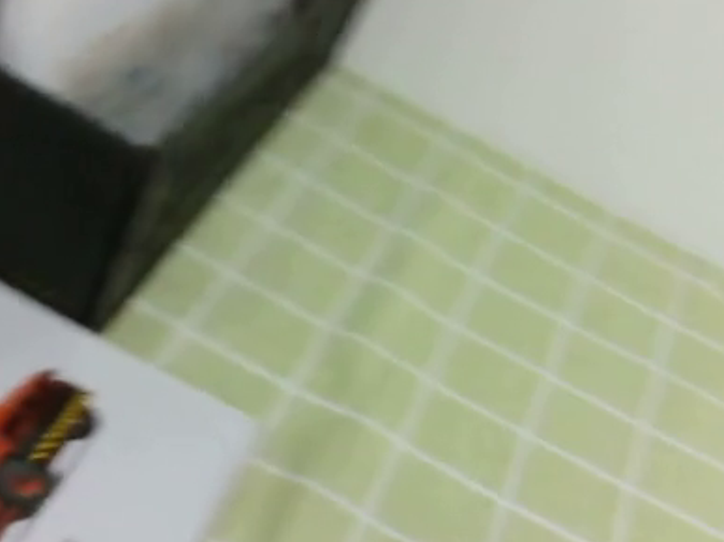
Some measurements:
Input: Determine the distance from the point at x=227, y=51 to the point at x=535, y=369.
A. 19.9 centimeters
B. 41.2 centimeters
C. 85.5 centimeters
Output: A. 19.9 centimeters
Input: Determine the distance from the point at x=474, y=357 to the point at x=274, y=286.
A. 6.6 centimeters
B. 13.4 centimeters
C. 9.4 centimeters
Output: C. 9.4 centimeters
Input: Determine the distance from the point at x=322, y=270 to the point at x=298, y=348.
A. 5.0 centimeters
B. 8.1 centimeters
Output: A. 5.0 centimeters
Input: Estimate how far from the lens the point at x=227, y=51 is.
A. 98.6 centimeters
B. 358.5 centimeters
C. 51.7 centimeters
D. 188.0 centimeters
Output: C. 51.7 centimeters
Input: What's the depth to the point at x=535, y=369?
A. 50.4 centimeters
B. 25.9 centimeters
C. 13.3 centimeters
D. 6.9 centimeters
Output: A. 50.4 centimeters
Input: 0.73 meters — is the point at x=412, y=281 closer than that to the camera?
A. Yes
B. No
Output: A. Yes
